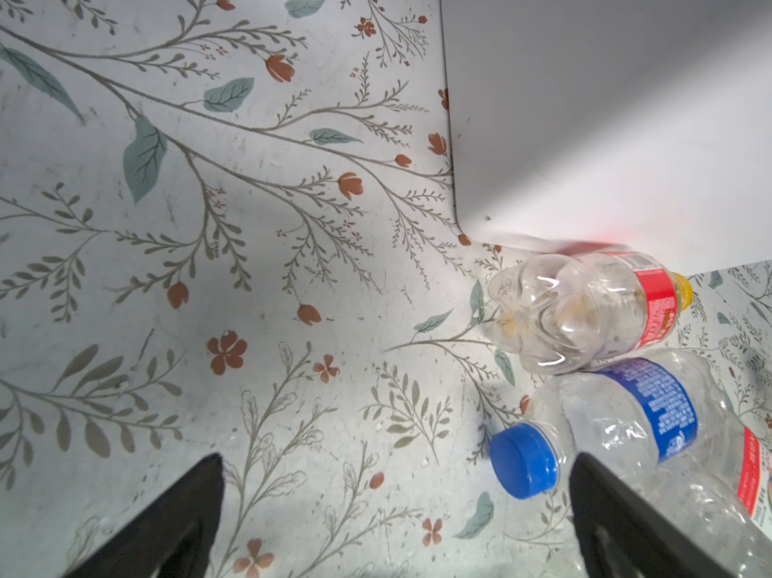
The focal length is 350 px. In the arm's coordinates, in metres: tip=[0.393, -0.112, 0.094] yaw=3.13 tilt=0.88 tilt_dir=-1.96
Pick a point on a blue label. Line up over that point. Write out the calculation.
Blue label: pixel (649, 382)
Where the gripper would land: (320, 447)
Gap right in the image ~ 0.174 m
Gap up in the image ~ 0.028 m
Image right, in the arm's axes = (cos(yaw), sin(yaw)) = (cos(3.13), sin(3.13)) = (-1.000, 0.012)
Image up, in the arm's axes = (-sin(yaw), cos(yaw)) = (-0.012, -1.000)
Move = gap right * image right + gap up * image up = 0.174 * (-1.000, 0.012) + 0.028 * (-0.012, -1.000) = (-0.174, -0.026) m
Goal = tip + move = (0.393, -0.112) + (-0.174, -0.026) = (0.219, -0.138) m
Distance to move = sqrt((-0.174)**2 + (-0.026)**2) = 0.176 m
Lined up to begin with (within 0.02 m)? 0.176 >= 0.02, so no
